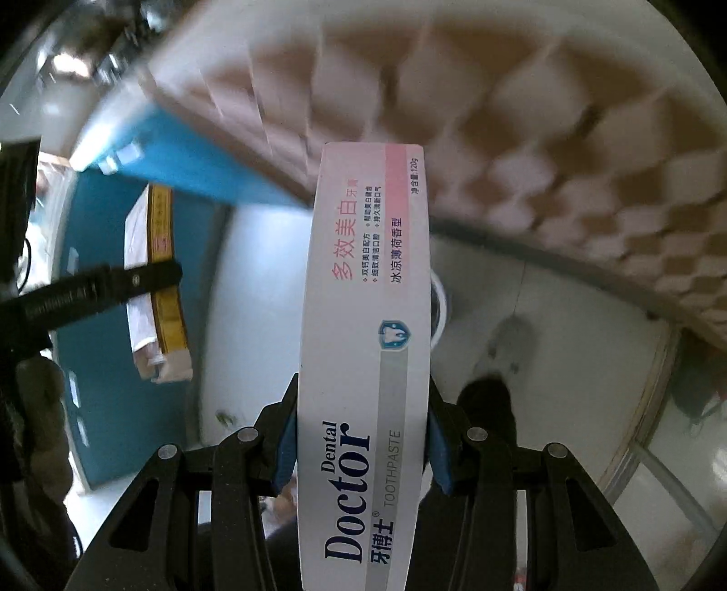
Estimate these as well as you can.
which one closer to camera, point <267, 333> or point <477, 210>? Answer in a sentence.
Answer:
The nearer to the camera, of point <267, 333> and point <477, 210>, is point <477, 210>.
Please give distance of point <230, 395> from point <477, 210>. (Unit: cm) Answer in a sentence.
Answer:
Taking depth into account, point <230, 395> and point <477, 210> are 115.6 centimeters apart.
ok so point <366, 527> and point <230, 395>, which one is further away from the camera in this shot
Answer in a sentence.
Answer:
Ranking point <366, 527> and point <230, 395> by depth, the farther comes out as point <230, 395>.
How far away from the viewer does point <216, 412> sit (cm)? Answer in a sentence.
Answer:
Looking through the camera, point <216, 412> is about 110.2 centimeters away.
Q: distance between point <216, 412> and point <251, 188> (cm)? Answer in a sentence.
Answer:
The segment joining point <216, 412> and point <251, 188> has a length of 99.2 centimeters.
For point <265, 452> and point <251, 188>, whose distance to the camera is larger? Answer in a sentence.
Answer:
Ranking point <265, 452> and point <251, 188> by depth, the farther comes out as point <251, 188>.
